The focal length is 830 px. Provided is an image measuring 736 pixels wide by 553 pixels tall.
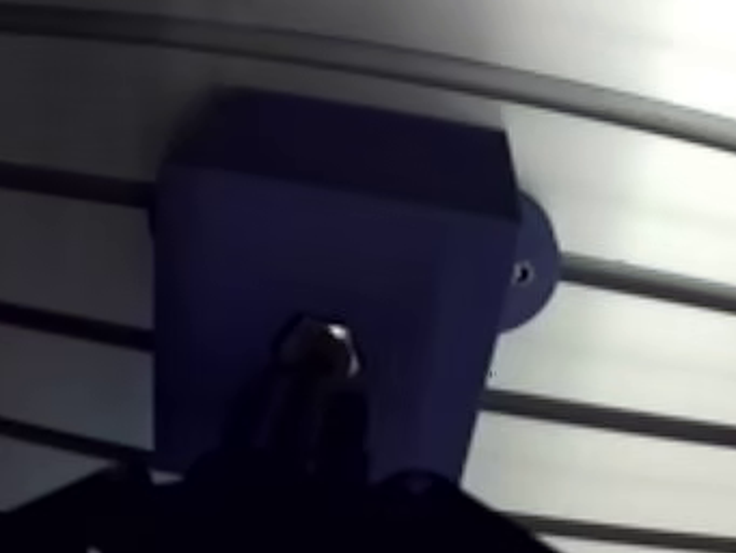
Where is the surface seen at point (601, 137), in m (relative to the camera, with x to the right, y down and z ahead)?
(0.064, -0.039, 0.222)

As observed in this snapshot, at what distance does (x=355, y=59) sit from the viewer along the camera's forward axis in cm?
22.5

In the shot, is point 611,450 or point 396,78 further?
point 611,450

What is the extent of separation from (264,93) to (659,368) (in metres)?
0.147

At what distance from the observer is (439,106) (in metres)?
0.223

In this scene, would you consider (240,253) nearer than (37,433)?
Yes

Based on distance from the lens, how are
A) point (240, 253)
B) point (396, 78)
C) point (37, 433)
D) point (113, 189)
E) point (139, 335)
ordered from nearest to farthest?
point (240, 253) < point (396, 78) < point (113, 189) < point (139, 335) < point (37, 433)

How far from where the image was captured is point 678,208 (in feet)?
0.745

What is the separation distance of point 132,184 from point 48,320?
61mm

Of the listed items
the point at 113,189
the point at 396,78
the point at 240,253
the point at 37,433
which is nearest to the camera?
the point at 240,253

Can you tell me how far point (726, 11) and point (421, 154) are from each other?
9.5 centimetres

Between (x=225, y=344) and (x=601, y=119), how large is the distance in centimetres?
12.0

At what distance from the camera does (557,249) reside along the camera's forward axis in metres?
0.231

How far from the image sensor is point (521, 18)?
0.690ft

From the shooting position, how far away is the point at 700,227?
22.9 centimetres

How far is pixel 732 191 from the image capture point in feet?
0.730

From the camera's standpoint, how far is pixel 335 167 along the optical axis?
0.569 ft

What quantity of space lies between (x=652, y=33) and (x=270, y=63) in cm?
10.4

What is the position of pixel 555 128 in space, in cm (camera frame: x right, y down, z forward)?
(5.1, -4.1, 22.2)

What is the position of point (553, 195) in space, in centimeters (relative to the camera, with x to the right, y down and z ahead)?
(5.2, -2.3, 23.0)

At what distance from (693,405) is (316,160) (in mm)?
157

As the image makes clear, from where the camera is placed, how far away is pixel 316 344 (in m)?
0.174

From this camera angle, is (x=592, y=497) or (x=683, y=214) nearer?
(x=683, y=214)
